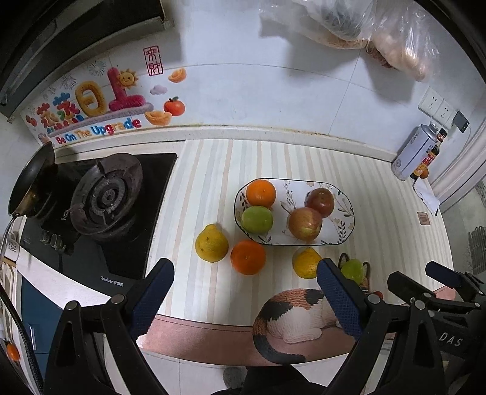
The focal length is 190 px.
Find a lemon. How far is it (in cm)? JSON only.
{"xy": [211, 246], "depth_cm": 31.3}
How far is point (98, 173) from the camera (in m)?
0.41
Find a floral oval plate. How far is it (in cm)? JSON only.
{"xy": [292, 192], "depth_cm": 42.6}
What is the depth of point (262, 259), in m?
0.32
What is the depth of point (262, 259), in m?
0.32
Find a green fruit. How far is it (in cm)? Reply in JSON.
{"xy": [257, 218], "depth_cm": 34.0}
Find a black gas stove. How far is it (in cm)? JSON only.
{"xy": [91, 228], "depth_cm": 33.6}
